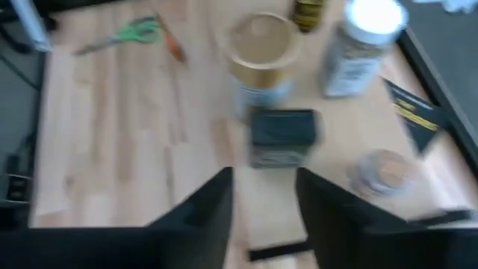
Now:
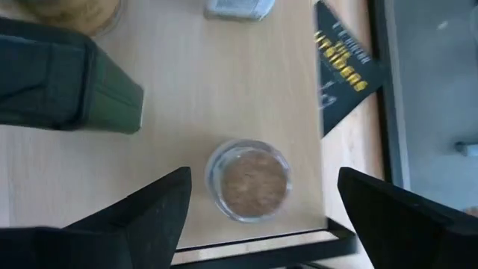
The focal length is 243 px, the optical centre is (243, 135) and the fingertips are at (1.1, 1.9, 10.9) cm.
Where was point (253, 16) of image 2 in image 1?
[348, 95]
